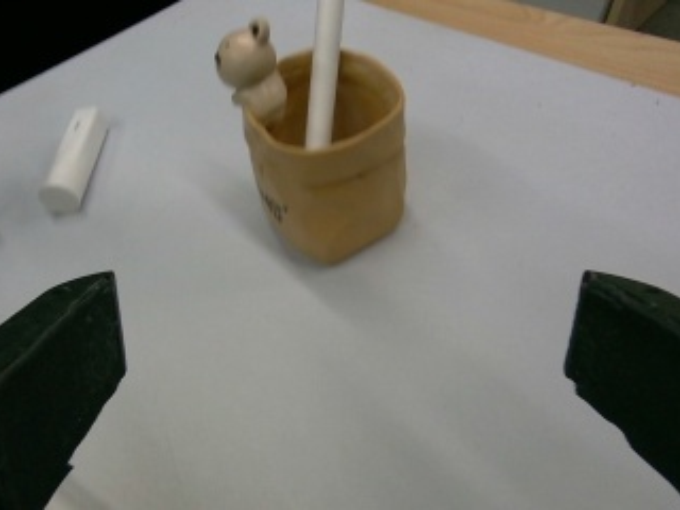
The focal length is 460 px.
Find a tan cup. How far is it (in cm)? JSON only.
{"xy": [330, 188], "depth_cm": 19.4}
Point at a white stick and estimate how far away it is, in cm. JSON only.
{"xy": [328, 35], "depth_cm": 20.8}
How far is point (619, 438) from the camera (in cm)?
17.0
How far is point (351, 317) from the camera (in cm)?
21.9
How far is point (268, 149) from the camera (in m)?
0.19
